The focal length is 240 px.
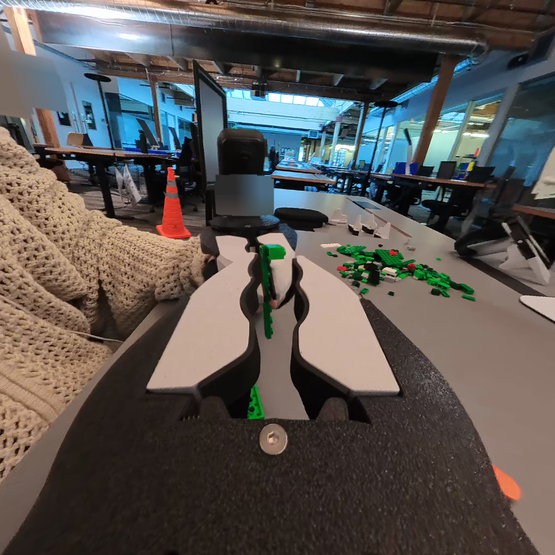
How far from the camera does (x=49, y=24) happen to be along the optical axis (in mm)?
3894

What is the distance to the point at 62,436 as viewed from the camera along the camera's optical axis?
0.154 meters

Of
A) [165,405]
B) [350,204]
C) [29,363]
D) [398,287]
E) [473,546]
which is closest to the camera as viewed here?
[473,546]

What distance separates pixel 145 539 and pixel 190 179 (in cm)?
446.8

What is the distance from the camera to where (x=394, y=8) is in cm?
355.3

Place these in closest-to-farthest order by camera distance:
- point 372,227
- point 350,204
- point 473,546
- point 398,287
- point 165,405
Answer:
point 473,546
point 165,405
point 398,287
point 372,227
point 350,204

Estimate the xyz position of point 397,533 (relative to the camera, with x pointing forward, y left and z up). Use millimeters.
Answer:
(39, -19, -41)

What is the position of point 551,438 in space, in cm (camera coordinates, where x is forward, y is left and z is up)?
(18.4, -21.0, -12.2)

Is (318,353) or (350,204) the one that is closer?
(318,353)

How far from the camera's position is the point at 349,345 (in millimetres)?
76

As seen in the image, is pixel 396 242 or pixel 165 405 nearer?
pixel 165 405

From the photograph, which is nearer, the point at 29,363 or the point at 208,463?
the point at 208,463

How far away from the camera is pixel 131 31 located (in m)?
3.897

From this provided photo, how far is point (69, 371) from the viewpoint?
238 mm

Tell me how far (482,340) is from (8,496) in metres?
0.420

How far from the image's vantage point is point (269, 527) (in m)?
0.039

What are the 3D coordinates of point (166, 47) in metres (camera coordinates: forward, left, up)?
(4.014, 1.893, 3.962)

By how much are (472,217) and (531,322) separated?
3386 millimetres

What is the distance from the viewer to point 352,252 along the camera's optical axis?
49.6cm

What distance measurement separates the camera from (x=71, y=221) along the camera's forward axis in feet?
0.974

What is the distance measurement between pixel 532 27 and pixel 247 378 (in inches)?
251.93

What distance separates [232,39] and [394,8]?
2.540 meters

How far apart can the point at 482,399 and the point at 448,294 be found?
207 mm
